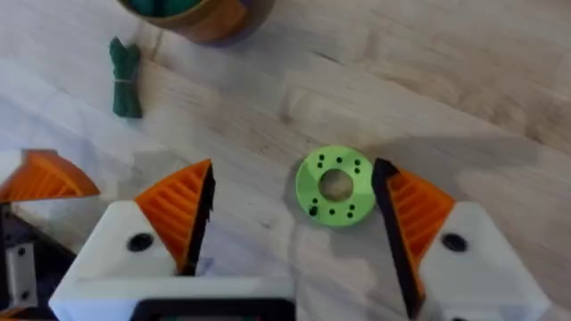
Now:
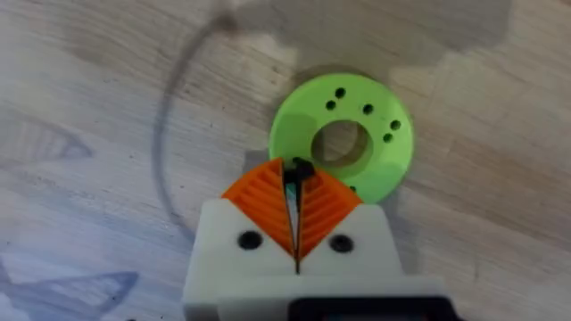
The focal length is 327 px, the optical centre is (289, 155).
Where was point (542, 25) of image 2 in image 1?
[458, 124]
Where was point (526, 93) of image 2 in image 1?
[456, 162]
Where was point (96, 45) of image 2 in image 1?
[222, 125]
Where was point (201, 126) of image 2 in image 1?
[266, 169]
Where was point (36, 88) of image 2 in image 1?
[189, 144]
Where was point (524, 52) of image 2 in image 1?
[450, 138]
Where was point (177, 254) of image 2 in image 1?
[240, 250]
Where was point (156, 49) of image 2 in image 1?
[250, 128]
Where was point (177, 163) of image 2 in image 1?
[249, 190]
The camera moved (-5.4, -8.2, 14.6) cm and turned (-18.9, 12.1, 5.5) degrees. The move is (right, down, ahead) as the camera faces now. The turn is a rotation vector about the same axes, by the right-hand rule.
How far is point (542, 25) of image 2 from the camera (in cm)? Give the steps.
Match in image 1: (458, 124)
Lens distortion: small
With the camera's turn undone = (458, 124) rotated by (18.9, -12.1, -5.5) degrees = (380, 1)
Shift in x = 380 - 542 = -162 px
Pixels from centre = 380 - 289 = 91 px
Depth = (focal length * move right - pixels from centre * move ahead) / shift = (327 * (-5.4) - 91 * 14.6) / (-162) = (-1765.8 - 1328.6) / (-162) = -3094.4 / (-162) = 19.1 cm
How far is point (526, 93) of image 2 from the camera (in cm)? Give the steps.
Match in image 1: (456, 162)
Lens distortion: small
With the camera's turn undone = (456, 162) rotated by (18.9, -12.1, -5.5) degrees = (377, 42)
Shift in x = 377 - 526 = -149 px
Pixels from centre = 377 - 289 = 88 px
Depth = (focal length * move right - pixels from centre * move ahead) / shift = (327 * (-5.4) - 88 * 14.6) / (-149) = (-1765.8 - 1284.8) / (-149) = -3050.6 / (-149) = 20.5 cm
